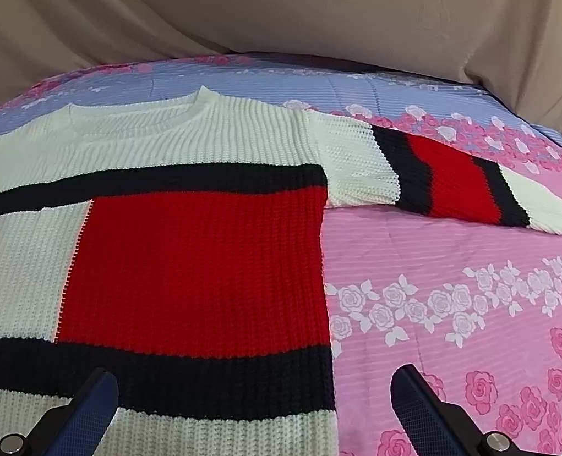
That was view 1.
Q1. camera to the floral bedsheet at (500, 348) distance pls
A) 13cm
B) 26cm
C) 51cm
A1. B

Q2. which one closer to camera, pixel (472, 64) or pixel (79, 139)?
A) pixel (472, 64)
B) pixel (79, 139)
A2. B

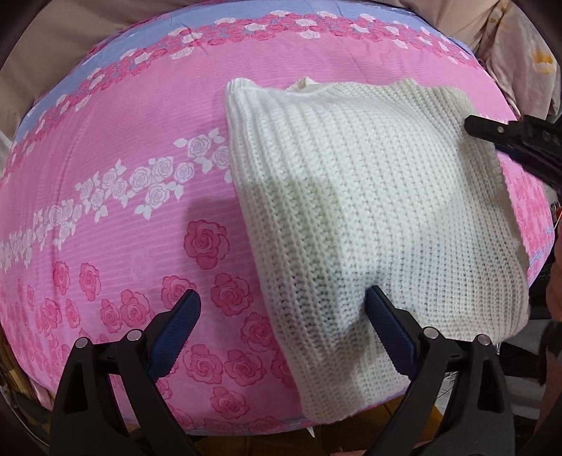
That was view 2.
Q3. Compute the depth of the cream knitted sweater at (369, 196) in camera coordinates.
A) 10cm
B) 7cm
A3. A

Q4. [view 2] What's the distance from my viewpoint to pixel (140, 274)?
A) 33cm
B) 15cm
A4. B

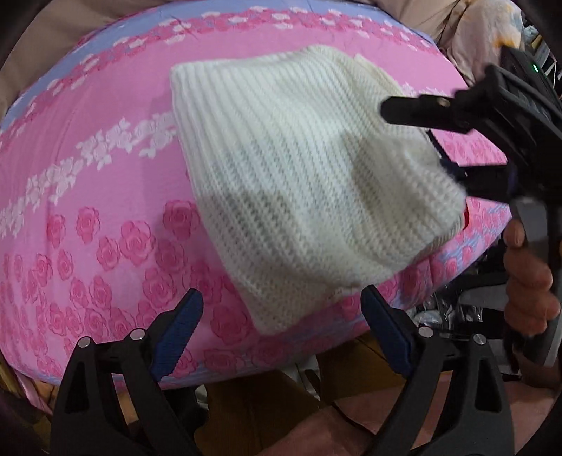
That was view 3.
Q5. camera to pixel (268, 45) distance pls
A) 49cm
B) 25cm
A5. B

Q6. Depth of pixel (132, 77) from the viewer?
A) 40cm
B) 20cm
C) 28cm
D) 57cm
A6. B

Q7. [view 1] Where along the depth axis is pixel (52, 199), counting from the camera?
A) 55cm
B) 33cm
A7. B

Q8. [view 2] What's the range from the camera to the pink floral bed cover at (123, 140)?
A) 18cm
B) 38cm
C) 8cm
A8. A

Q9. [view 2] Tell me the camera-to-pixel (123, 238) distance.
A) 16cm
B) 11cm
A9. A

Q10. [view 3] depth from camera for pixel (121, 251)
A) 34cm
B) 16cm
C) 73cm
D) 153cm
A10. B

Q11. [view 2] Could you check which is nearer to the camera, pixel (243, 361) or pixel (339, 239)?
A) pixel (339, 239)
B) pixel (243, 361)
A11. A

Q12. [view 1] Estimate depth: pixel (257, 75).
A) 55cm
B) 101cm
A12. A

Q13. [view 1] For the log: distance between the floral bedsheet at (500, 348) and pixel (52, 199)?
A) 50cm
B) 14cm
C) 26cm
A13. A

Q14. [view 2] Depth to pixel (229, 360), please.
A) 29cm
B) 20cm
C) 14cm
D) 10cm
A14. C

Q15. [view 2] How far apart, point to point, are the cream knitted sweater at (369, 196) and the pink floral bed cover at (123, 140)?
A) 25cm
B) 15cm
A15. A

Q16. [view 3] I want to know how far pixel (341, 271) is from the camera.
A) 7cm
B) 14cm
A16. B

